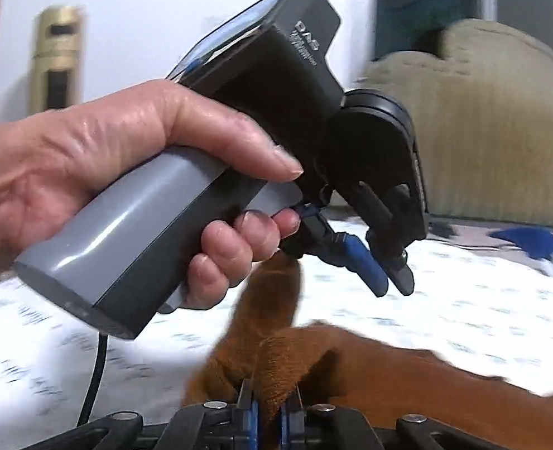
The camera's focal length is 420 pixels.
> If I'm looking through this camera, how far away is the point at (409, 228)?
Approximately 220mm.
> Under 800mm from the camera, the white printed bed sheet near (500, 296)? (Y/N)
Y.
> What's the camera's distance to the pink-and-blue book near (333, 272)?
I can't see the pink-and-blue book here.
